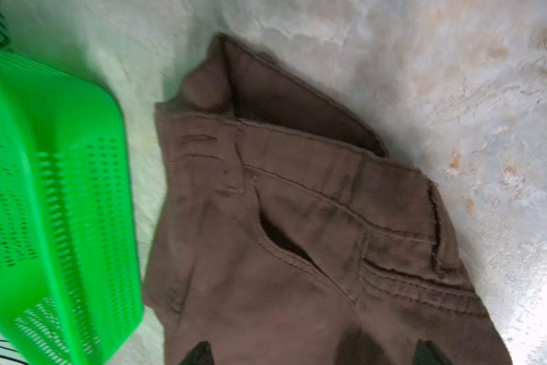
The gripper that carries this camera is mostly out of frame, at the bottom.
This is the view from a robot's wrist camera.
Operator: How far forward until the jaws are level with the bright green basket at (11, 133)? A rough figure will do. Use a full sentence.
Robot: The bright green basket at (11, 133) lies ahead of the gripper tips, along the gripper axis, by 0.13 m.
Operator: How much left-right adjustment before the fingers are lined up with the bright green basket at (11, 133)? A rough figure will do. Use a full sentence.
Robot: Centering the tool tip on the bright green basket at (11, 133) calls for a sideways translation of 0.20 m to the left.
Operator: Would the jaws have to travel up or down in the wrist-cam image to be aimed directly at the bright green basket at (11, 133)? Use a full sentence.
Robot: Seen from the hand camera, aiming at the bright green basket at (11, 133) calls for a shift up.
